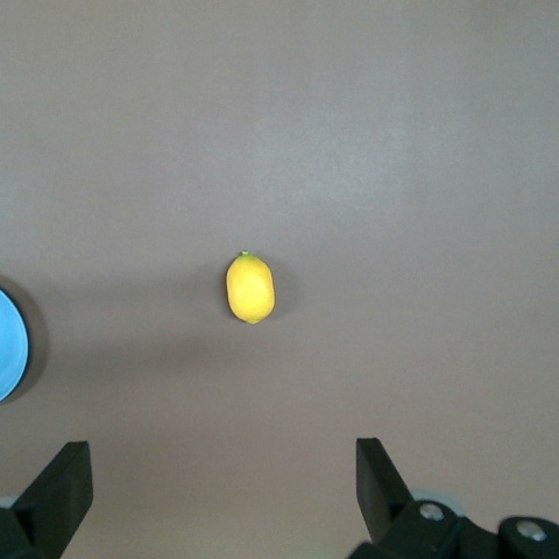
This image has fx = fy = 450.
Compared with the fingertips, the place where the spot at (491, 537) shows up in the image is lower.
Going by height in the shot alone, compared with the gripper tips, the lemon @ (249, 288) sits higher.
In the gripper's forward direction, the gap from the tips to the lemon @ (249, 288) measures 39.3 cm.
